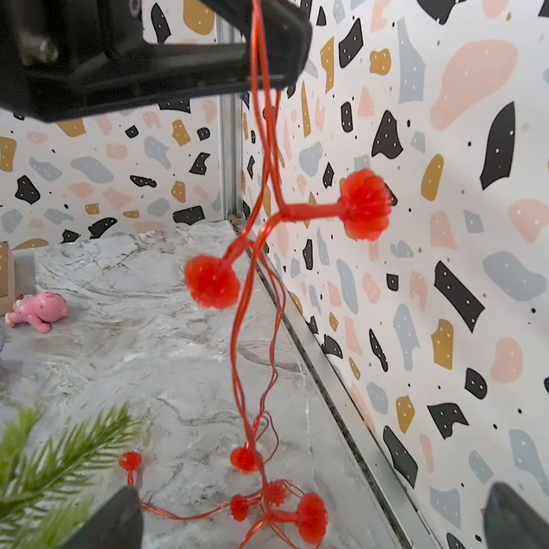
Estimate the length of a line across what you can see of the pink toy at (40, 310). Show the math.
True size ≈ 5.8 cm
Edges: (15, 305), (64, 316)
Apparent size = √((64 − 15)² + (316 − 305)²) = 50 px
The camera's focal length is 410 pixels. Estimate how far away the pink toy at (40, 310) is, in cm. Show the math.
Distance from the camera = focal length × true size ÷ apparent size = 410 × 5.8 ÷ 50 = 47.6 cm
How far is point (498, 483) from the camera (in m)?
0.10
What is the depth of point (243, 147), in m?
0.72
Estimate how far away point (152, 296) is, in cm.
56.4
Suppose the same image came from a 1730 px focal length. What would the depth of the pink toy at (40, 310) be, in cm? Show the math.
Distance from the camera = focal length × true size ÷ apparent size = 1730 × 5.8 ÷ 50 = 200.7 cm
